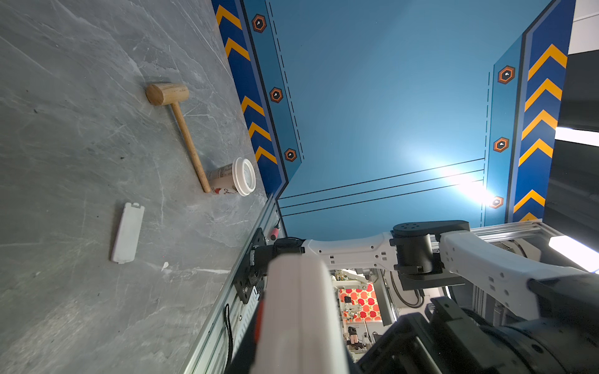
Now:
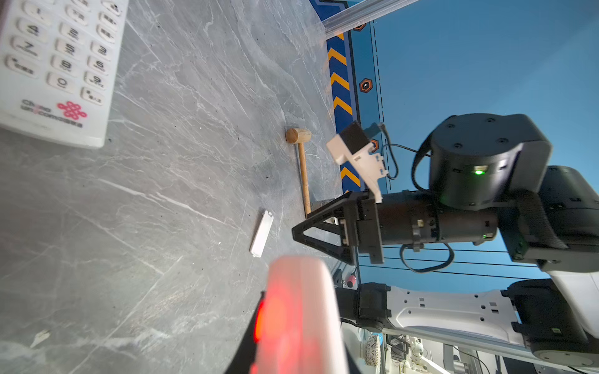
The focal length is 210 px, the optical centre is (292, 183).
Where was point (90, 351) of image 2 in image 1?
out of view
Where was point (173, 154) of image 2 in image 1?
out of view
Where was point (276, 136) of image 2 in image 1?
[128, 97]
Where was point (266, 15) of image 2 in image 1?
out of view
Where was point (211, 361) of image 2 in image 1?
out of view
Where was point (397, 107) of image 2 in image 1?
[295, 49]
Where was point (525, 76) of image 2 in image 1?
[398, 15]
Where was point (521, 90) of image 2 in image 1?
[396, 30]
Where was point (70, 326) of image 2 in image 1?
out of view
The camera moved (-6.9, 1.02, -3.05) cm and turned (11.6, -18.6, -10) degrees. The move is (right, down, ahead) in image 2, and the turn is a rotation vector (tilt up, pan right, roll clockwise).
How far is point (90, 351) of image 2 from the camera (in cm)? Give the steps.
Match in image 1: out of view, so can't triangulate
Depth by eye ≈ 13.9 cm
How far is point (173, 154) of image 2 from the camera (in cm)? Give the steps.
Match in image 1: out of view, so can't triangulate
Depth by eye ≈ 20.1 cm
